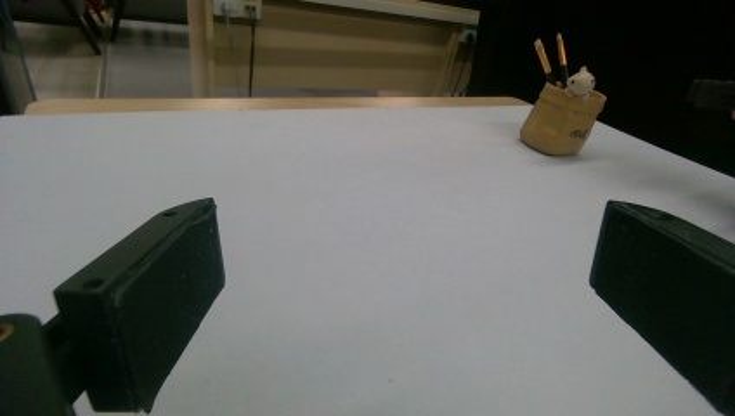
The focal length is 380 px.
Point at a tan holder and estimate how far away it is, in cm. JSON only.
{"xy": [560, 122], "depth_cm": 44.8}
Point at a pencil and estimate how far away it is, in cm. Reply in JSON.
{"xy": [546, 65], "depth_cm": 45.7}
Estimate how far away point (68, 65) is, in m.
2.389
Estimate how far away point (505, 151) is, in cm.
44.9
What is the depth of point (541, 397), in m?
0.181
